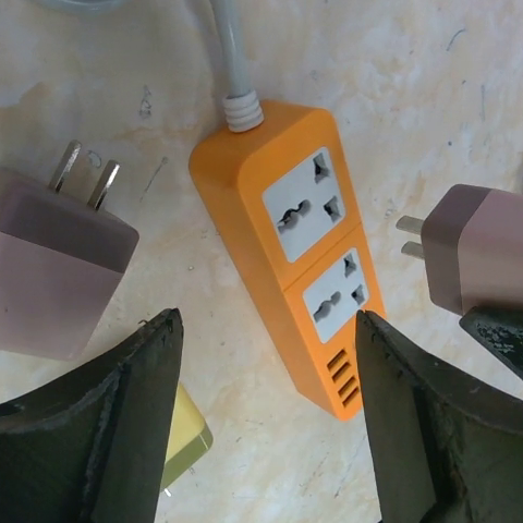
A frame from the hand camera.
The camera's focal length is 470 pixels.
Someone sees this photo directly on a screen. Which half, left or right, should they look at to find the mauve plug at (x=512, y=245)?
Right.

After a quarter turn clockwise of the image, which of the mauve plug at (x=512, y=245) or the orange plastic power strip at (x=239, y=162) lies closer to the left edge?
The mauve plug.

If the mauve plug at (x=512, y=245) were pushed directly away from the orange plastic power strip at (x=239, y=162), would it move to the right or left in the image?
Right.

